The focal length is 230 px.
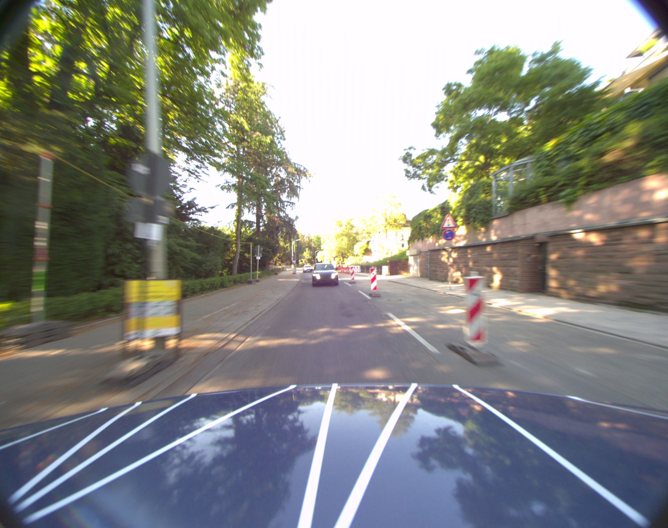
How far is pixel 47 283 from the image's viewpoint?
18.0 ft

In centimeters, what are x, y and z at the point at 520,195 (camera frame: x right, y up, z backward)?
(818, 313, -1037)

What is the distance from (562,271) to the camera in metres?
8.01

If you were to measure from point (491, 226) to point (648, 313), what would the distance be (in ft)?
23.7

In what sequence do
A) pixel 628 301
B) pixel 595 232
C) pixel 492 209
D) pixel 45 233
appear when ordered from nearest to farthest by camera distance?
pixel 45 233, pixel 628 301, pixel 595 232, pixel 492 209

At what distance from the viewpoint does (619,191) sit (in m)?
6.92

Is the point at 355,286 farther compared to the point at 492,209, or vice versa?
the point at 355,286

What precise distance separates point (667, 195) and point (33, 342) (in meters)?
14.1

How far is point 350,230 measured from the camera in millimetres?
62496

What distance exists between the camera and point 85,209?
19.6 ft

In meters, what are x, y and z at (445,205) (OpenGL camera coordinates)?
(8.06, 4.44, -17.09)

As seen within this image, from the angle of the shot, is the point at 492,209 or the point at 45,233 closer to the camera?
the point at 45,233

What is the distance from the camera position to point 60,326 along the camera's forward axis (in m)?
5.36

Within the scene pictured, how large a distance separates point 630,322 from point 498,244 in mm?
5642

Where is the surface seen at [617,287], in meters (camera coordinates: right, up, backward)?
(7.79, -0.58, -6.49)

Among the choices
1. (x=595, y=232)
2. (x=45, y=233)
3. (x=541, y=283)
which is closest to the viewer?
(x=45, y=233)

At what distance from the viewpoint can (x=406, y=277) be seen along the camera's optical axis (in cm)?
2264

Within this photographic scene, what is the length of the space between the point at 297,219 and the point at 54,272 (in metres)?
25.6

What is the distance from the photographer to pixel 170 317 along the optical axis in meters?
3.61

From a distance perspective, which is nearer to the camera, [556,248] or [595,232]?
[595,232]

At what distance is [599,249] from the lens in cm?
694

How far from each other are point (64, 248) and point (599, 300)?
14515mm

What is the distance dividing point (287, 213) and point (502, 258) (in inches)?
1059
